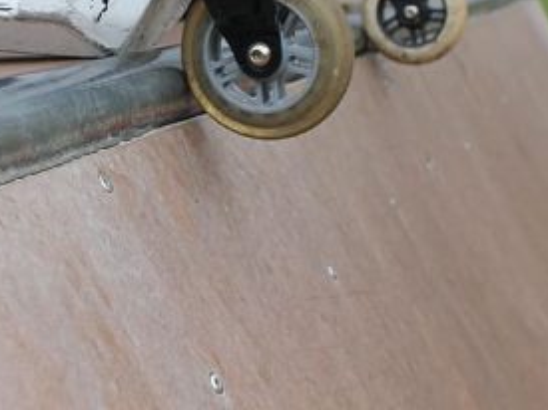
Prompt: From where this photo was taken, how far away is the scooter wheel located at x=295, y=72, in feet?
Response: 4.4 ft

